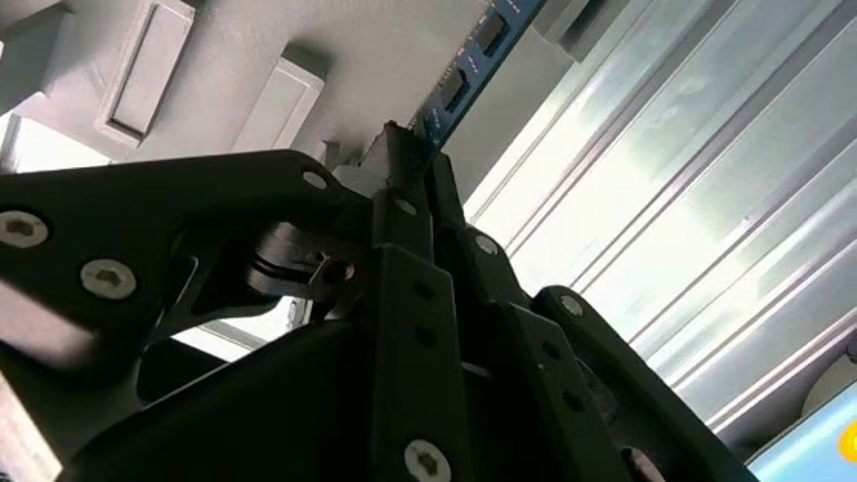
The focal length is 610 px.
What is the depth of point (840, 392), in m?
0.261
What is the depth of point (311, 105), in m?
0.211
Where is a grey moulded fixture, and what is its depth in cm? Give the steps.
Pixel: (162, 23)
Edge pixels: (123, 50), (174, 71)
Apparent size = sqrt((174 - 123)**2 + (71 - 50)**2) = 55 px
Real size ~ 1.7 cm
Depth = focal length * real size / apparent size = 610 * 1.7 / 55 = 18.9 cm
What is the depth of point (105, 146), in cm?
23.3
